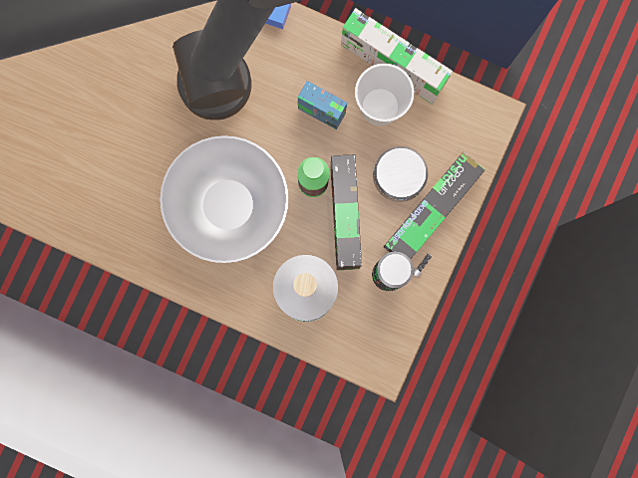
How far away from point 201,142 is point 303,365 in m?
1.029

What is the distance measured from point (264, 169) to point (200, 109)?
5.34 inches

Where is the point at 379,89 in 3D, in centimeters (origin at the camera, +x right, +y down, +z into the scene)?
(9.7, -24.1, 163.9)

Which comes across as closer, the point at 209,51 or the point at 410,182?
the point at 209,51

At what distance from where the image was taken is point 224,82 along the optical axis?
1501 millimetres

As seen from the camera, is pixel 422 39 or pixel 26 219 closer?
pixel 26 219

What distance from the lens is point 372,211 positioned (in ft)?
5.331

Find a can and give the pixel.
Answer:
[400,173]

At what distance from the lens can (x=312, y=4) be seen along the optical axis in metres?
2.555

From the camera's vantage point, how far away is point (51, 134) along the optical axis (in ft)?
5.355

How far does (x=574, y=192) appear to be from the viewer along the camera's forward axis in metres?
2.517

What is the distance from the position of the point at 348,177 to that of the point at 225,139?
0.198 metres

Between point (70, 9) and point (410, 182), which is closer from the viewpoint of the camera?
point (70, 9)

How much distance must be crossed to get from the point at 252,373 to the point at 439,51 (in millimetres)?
921

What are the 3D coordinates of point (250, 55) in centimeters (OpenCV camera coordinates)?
(-11.0, -29.6, 164.7)

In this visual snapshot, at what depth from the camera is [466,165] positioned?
1.594 m

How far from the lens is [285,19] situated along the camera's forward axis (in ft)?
5.377

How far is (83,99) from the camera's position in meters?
1.638
